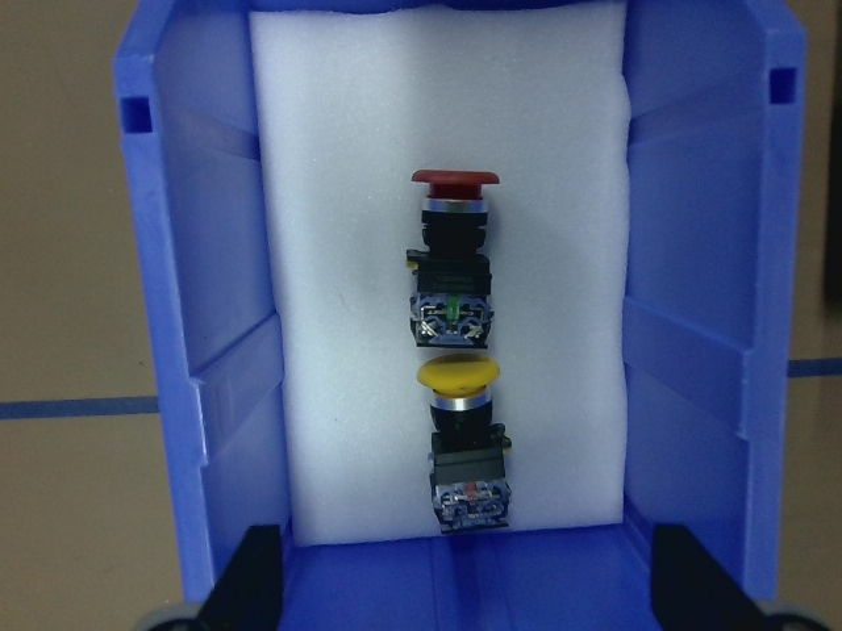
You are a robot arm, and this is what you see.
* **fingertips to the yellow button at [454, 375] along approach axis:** 12 cm.
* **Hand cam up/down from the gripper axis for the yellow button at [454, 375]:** Up.
